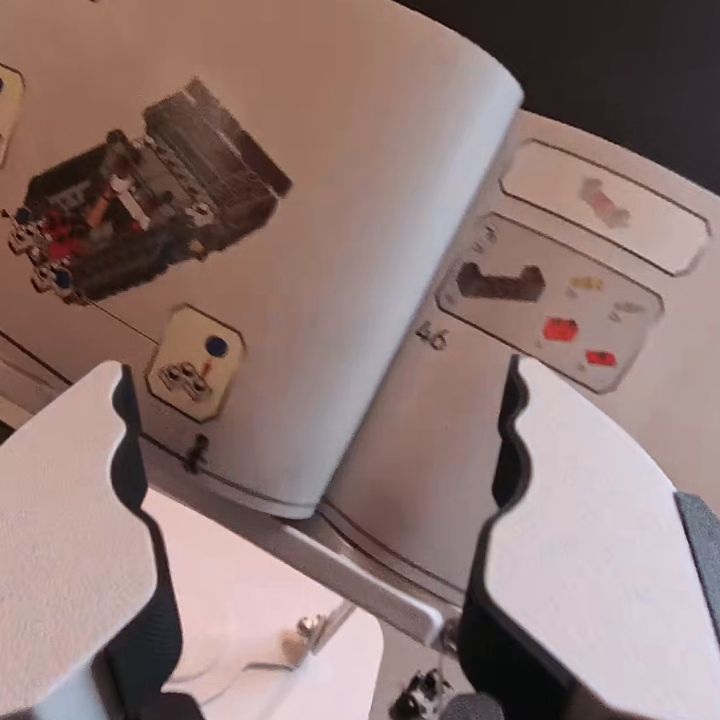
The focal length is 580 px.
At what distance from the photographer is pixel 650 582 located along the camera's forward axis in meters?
0.07

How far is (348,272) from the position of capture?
0.15 meters

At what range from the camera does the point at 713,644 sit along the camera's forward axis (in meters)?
0.07

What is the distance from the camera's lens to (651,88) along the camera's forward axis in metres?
0.16

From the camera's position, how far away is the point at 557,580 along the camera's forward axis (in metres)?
0.07

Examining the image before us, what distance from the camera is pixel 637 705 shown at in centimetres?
6.0

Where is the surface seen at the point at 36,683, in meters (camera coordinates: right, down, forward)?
(-0.035, 0.035, 0.058)

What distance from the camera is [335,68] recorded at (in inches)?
5.60

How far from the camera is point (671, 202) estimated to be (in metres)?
0.15

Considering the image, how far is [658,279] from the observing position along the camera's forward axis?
0.517ft

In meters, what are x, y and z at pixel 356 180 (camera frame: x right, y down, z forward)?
(-0.002, -0.043, 0.144)

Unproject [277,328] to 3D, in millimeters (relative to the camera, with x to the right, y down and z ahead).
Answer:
(-22, -7, 148)
